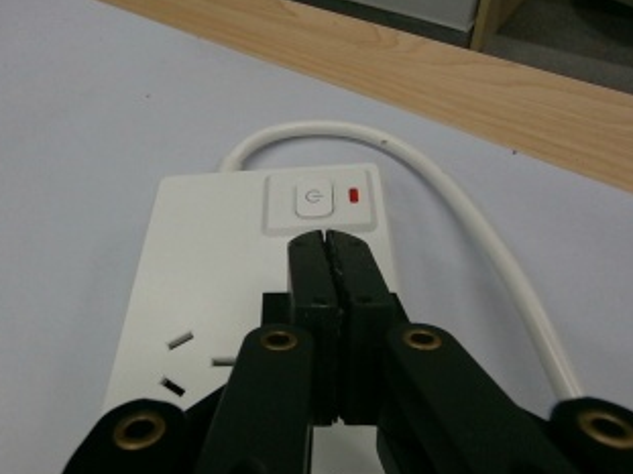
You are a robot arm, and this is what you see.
How far back from the lens is pixel x=375, y=123 in millimetres?
217
For this photo, is the red light seen at x=355, y=194 or pixel x=1, y=196 closer to the camera?
red light seen at x=355, y=194
How far away from the viewer does pixel x=159, y=210 sit in millimetres?
159
dist pixel x=375, y=123 to the red light seen at x=355, y=194 in millimetres?
75
